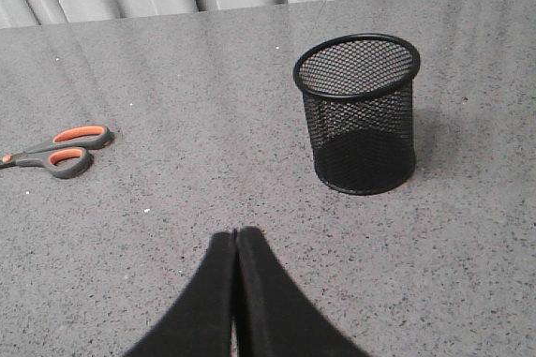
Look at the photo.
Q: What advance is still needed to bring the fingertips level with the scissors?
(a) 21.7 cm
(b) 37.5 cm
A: (b)
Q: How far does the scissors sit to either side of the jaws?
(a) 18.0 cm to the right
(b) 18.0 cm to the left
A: (b)
